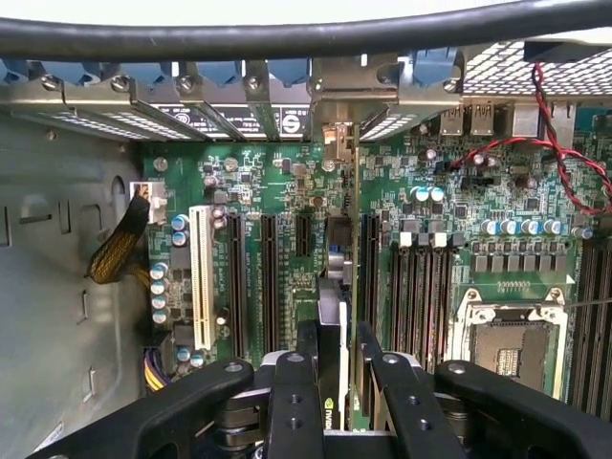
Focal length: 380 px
Could you check if the gpu at (342, 320) is closer to the camera than 26 centimetres?
[A] No [B] Yes
-> [B] Yes
how far is it the CPU socket at (508, 344) to the gpu at (342, 320)
[A] 33.6 centimetres [B] 16.3 centimetres
-> [B] 16.3 centimetres
how far away is the CPU socket at (508, 344) from the camera in this shot
[A] 17.1 centimetres [B] 24.3 centimetres [C] 12.0 centimetres
-> [B] 24.3 centimetres
I'd like the distance from the camera to the spot at pixel (232, 410).
[A] 9.6 centimetres [B] 15.2 centimetres
-> [A] 9.6 centimetres
Looking at this photo, what's the depth of the motherboard at (448, 191)?
[A] 10.5 centimetres [B] 23.1 centimetres [C] 50.6 centimetres
-> [B] 23.1 centimetres
Determine whether the spot at pixel (502, 359) is positioned farther from the camera than the spot at pixel (474, 382).
[A] No [B] Yes
-> [B] Yes
Is the spot at pixel (434, 399) more than 20 centimetres from where the picture was taken?
[A] No [B] Yes
-> [A] No
Estimate, in the real 3D scene, the distance from the motherboard at (448, 191) to the spot at pixel (502, 359).
[A] 11.7 centimetres [B] 17.8 centimetres [C] 27.2 centimetres
-> [A] 11.7 centimetres
